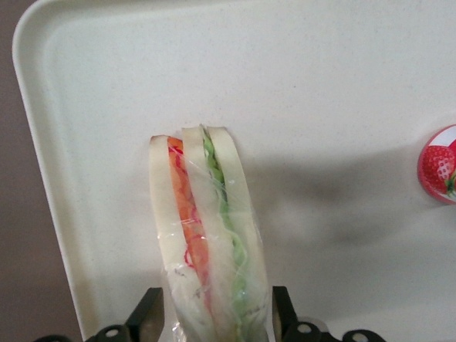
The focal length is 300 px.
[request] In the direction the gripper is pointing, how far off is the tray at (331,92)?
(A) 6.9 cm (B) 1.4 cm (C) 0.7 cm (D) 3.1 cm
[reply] D
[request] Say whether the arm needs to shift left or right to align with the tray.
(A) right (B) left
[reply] A
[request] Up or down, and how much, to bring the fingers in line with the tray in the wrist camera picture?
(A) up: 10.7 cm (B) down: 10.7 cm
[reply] A
